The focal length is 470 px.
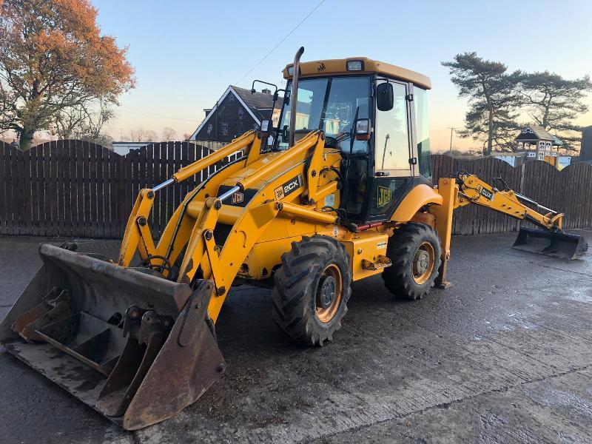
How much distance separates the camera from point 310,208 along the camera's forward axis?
5.14 m

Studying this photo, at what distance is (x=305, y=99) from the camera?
19.7 ft

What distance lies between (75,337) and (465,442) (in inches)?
131

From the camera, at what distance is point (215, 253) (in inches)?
157

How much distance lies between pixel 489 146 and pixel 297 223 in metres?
36.8

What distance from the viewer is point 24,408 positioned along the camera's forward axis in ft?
11.4

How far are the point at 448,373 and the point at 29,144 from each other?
82.6 feet

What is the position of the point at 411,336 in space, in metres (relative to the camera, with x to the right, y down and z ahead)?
(1.27, 1.26, 5.22)

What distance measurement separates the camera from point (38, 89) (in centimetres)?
2353

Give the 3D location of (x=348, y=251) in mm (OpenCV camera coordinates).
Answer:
(598, 339, 5359)

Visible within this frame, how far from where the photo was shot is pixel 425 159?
22.5ft

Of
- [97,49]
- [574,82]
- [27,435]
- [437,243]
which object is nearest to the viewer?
[27,435]

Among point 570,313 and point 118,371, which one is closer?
point 118,371

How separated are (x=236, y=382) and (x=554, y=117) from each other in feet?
136

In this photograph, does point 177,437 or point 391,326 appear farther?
point 391,326

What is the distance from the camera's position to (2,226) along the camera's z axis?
9.75 metres

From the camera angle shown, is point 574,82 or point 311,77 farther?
point 574,82

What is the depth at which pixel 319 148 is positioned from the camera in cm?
516

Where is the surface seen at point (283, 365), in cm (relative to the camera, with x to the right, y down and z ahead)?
(-12, 131, 435)

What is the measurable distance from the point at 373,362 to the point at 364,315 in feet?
4.46

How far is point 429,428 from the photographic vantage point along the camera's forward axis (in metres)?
3.46

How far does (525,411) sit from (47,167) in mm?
9482

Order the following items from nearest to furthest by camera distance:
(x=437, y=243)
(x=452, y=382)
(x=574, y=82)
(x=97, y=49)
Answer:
(x=452, y=382) → (x=437, y=243) → (x=97, y=49) → (x=574, y=82)
